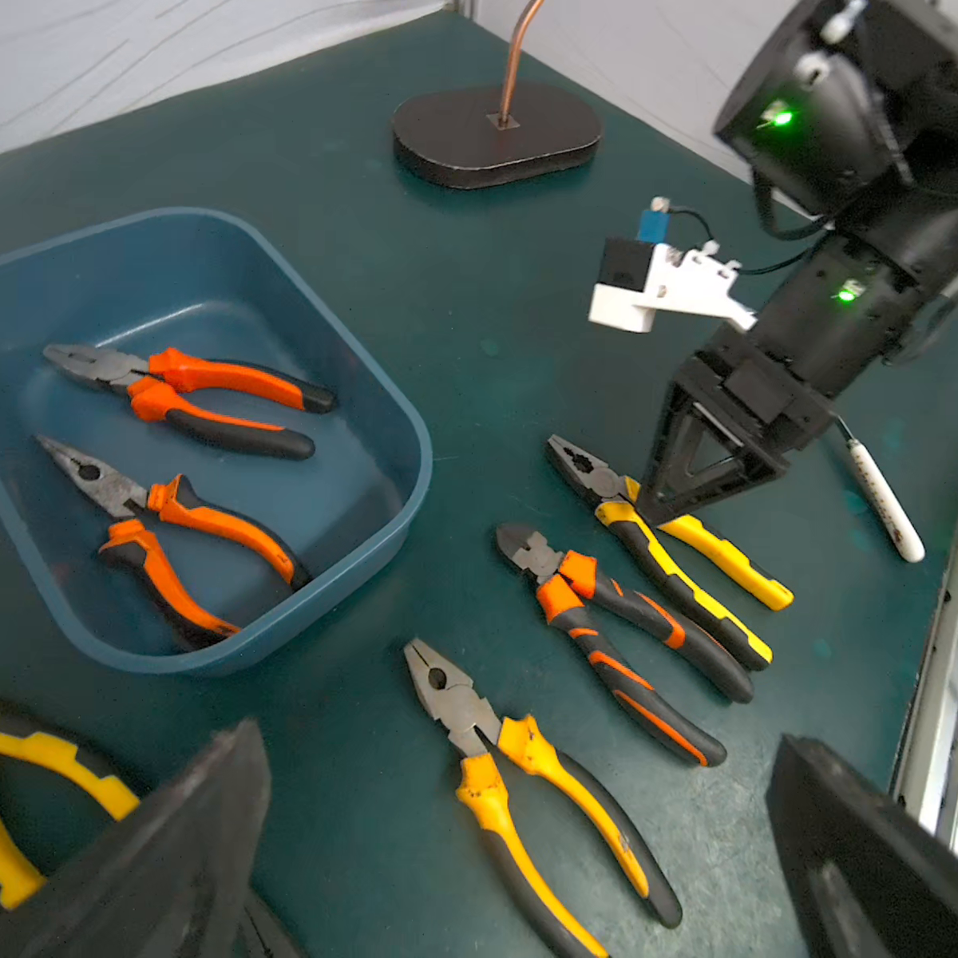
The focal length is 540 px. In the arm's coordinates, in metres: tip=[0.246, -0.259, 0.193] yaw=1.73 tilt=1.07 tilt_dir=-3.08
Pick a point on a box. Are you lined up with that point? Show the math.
Box: pixel (302, 499)
Where the gripper would land if lowered straight down: (450, 816)
Offset right in the picture ≈ -0.095 m
Offset up in the picture ≈ 0.144 m
Picture right, in the arm's axes = (cos(yaw), sin(yaw)) = (cos(1.73), sin(1.73)) = (-0.159, 0.987)
Picture up, in the arm's axes = (-sin(yaw), cos(yaw)) = (-0.987, -0.159)
Move = offset right × picture right + offset up × picture up = -0.095 × (-0.159, 0.987) + 0.144 × (-0.987, -0.159) = (-0.127, -0.117) m
New position = tip + move = (0.246, -0.259) + (-0.127, -0.117) = (0.119, -0.376) m
Distance to move = √((-0.127)² + (-0.117)²) = 0.173 m
Lined up (within 0.02 m)? 0.173 ≥ 0.02, so no
